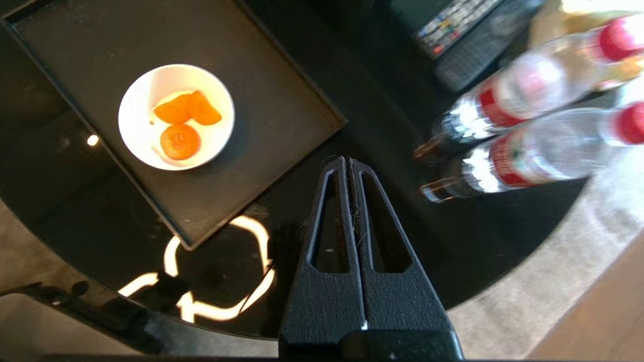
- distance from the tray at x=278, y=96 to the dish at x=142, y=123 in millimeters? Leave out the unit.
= 166
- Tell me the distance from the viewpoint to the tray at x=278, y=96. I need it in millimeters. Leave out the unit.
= 430
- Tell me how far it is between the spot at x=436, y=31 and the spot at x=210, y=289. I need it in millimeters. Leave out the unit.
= 452
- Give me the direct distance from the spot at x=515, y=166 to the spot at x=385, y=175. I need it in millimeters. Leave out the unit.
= 149
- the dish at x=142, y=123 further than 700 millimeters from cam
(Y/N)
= N.
